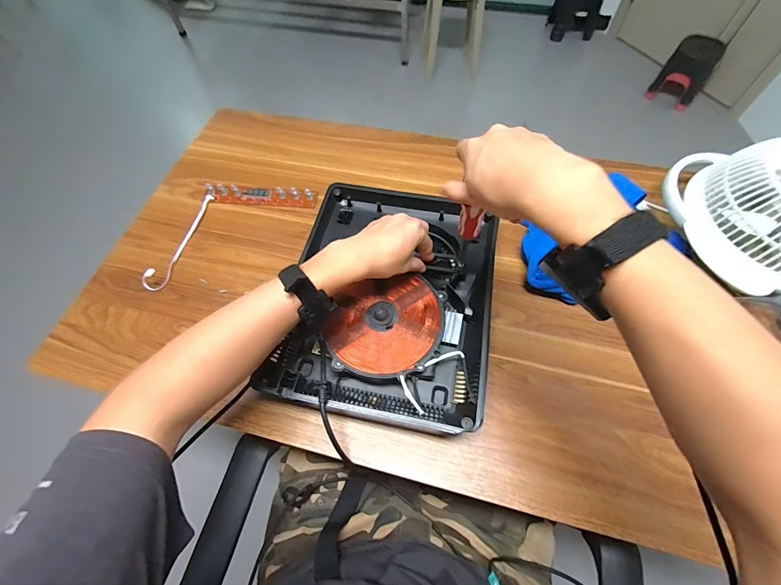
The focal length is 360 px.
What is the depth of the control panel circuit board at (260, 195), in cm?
63.4
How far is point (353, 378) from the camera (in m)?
0.48
